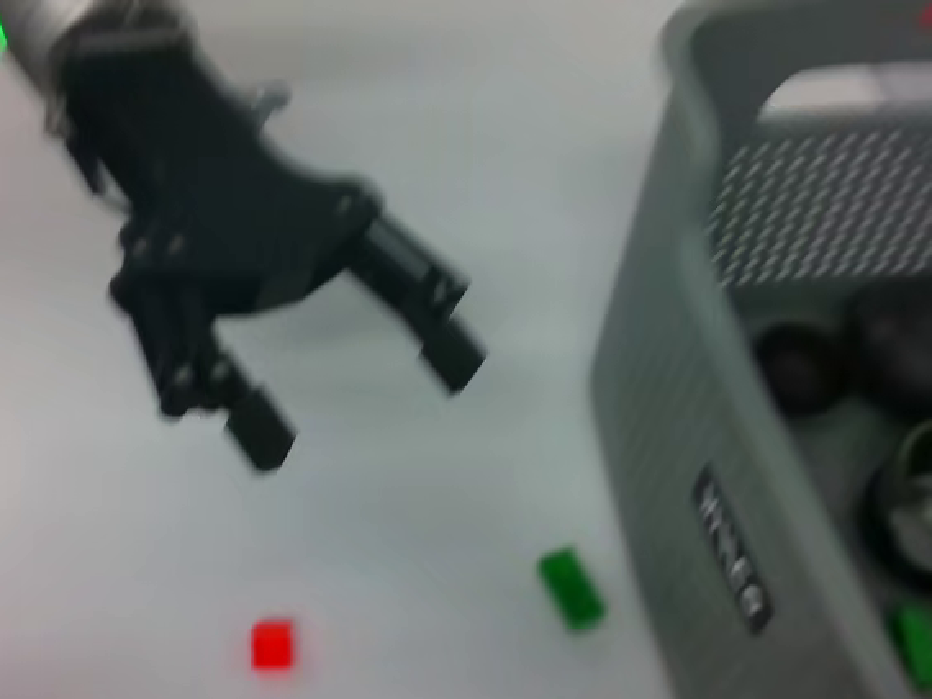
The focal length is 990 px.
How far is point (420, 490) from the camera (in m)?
0.437
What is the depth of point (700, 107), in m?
0.314
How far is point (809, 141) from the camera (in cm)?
42.4
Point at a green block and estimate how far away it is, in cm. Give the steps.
Pixel: (580, 604)
Edges: (552, 554), (592, 626)
Apparent span = √((592 − 552)² + (626 − 554)²) = 82 px
Physical span ≈ 3.2 cm
Distance = focal length × physical span / apparent span = 990 × 3.2 / 82 = 38.6 cm
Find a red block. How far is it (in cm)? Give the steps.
Pixel: (274, 634)
Edges: (273, 619), (273, 670)
Apparent span = 670 − 619 = 51 px
Physical span ≈ 1.9 cm
Distance = focal length × physical span / apparent span = 990 × 1.9 / 51 = 36.9 cm
